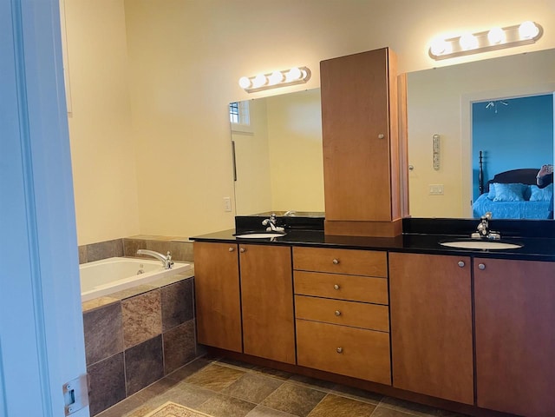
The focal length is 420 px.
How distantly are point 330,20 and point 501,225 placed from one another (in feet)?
5.58

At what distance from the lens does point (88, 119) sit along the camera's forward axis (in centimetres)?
365

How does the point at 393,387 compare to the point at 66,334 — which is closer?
the point at 66,334

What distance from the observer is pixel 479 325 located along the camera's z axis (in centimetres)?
202

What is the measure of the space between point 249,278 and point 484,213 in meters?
1.46

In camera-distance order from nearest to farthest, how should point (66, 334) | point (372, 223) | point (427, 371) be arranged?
1. point (66, 334)
2. point (427, 371)
3. point (372, 223)

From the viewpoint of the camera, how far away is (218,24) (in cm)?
336

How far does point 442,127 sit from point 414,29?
623mm

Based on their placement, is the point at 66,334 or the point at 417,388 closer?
the point at 66,334

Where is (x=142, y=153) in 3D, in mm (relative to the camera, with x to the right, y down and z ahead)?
(-1248, -510, 3932)

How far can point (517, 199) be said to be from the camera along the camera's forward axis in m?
2.39

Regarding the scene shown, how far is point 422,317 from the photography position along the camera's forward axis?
2.15 metres

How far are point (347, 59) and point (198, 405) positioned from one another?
2221 mm

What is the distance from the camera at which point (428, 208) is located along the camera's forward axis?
2.63m

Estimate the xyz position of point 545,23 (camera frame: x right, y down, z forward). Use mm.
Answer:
(1414, -978, 2244)

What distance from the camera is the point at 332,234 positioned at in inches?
108

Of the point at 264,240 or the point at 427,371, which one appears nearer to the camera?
the point at 427,371

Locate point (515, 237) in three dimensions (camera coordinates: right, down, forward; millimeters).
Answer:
(1338, 163, 2387)

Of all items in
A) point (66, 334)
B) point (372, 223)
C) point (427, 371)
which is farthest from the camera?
point (372, 223)

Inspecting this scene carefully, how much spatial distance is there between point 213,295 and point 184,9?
2365mm

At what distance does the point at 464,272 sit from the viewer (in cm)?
203

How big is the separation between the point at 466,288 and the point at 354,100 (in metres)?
1.27

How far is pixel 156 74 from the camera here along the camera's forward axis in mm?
3762
